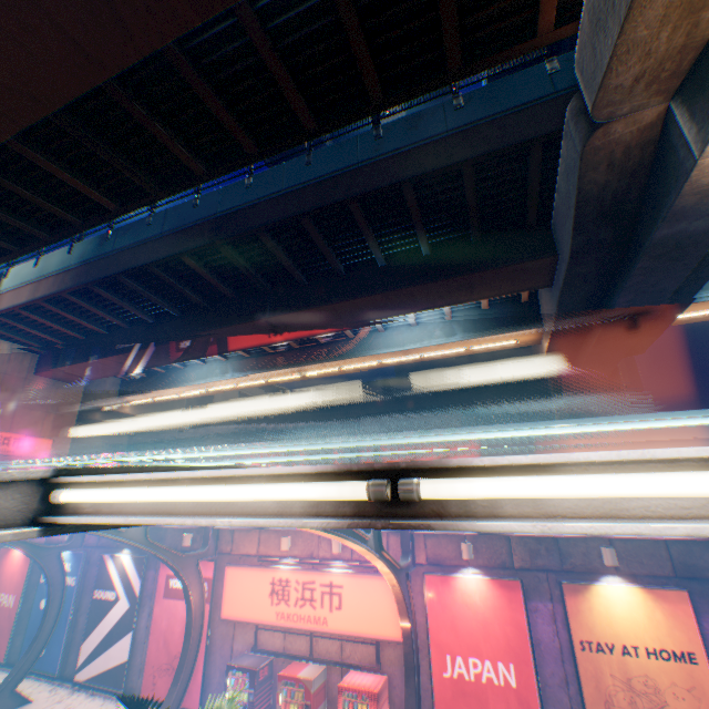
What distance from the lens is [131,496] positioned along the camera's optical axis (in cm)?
204

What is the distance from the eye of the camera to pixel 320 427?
37594 mm

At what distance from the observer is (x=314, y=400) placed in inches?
1534

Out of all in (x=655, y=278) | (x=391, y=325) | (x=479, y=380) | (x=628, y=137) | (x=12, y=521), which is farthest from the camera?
(x=479, y=380)

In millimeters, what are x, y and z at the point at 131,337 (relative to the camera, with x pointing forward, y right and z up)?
(18375, -11571, 890)

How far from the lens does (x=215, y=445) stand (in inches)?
1645

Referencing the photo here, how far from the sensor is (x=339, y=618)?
35.3 ft

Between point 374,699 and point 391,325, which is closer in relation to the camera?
point 374,699

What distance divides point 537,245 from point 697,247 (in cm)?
397

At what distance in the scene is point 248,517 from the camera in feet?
5.88

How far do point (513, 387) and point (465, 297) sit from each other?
19978mm

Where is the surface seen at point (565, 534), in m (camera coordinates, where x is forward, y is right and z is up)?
(8.77, 5.22, -4.46)

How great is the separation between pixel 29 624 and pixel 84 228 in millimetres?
17100

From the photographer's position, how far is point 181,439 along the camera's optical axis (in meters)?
43.3

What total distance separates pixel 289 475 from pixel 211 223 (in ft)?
44.9

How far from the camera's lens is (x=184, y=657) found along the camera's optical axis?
10.9 metres

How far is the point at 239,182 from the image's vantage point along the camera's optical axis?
13.4 metres

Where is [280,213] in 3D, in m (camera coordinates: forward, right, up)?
(11.96, -2.49, 4.77)

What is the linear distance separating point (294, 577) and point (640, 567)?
9.78m

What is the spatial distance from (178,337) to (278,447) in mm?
23431

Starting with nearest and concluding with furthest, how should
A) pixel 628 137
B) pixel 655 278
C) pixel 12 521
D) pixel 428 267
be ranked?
pixel 12 521 → pixel 628 137 → pixel 655 278 → pixel 428 267

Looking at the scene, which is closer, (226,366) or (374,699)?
(374,699)

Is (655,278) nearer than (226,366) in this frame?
Yes
